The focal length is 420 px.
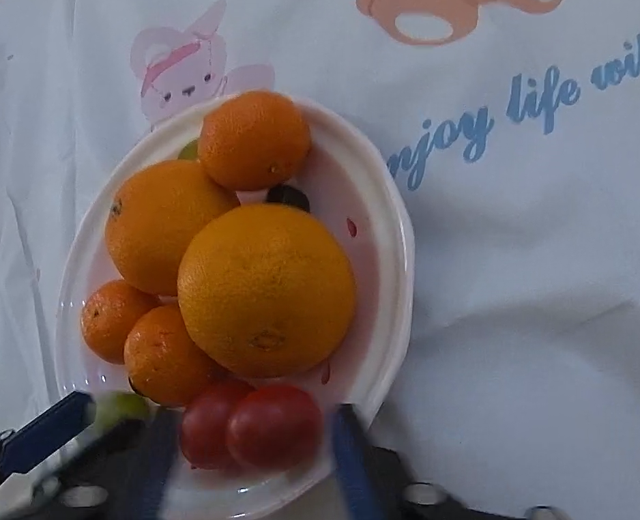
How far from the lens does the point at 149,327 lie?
16.1 cm

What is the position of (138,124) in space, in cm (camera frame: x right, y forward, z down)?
(-11.5, 24.8, -9.2)

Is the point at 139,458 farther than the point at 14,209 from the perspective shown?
No

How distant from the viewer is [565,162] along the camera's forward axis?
0.127 m

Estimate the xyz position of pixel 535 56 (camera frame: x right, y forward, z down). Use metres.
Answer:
(0.089, 0.138, -0.082)

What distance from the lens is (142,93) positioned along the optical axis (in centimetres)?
25.4

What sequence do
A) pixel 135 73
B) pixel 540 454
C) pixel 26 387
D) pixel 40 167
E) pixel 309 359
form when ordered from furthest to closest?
pixel 40 167 → pixel 135 73 → pixel 26 387 → pixel 309 359 → pixel 540 454

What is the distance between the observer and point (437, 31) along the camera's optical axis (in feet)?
0.526

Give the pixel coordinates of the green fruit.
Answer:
[123, 409]

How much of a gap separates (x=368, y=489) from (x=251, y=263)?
0.248ft

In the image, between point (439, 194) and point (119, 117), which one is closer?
point (439, 194)

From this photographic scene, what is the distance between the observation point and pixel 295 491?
0.125 m

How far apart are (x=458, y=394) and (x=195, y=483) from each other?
11.3 cm

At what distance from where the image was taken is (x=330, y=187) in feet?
0.549

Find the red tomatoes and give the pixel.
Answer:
(273, 426)

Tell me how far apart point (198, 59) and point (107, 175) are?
0.313 ft

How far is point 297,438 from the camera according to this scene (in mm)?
128

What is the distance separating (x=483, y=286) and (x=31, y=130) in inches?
15.28

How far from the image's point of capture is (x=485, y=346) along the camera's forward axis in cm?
12.6
